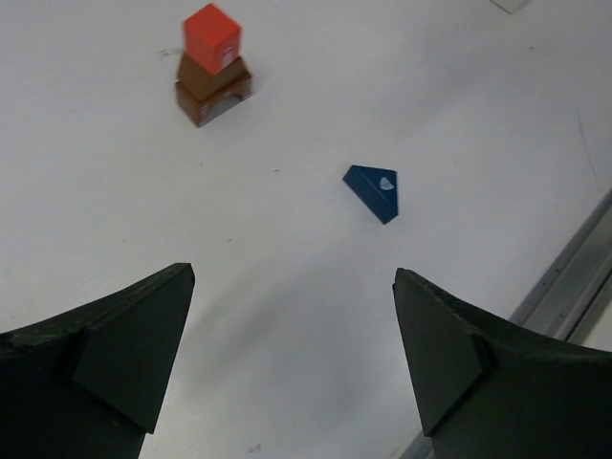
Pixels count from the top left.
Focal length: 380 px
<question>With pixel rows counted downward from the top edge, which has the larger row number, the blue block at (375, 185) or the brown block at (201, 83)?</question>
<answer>The blue block</answer>
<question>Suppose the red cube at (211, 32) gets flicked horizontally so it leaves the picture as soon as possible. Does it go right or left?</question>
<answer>Left</answer>
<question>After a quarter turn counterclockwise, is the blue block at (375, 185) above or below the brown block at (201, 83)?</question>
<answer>Above</answer>
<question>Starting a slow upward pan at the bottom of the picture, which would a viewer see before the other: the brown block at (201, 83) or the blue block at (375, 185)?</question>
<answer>The blue block</answer>
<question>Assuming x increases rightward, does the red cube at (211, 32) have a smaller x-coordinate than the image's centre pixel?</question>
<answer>Yes</answer>
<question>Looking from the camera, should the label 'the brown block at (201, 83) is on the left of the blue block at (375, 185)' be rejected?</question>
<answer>No</answer>
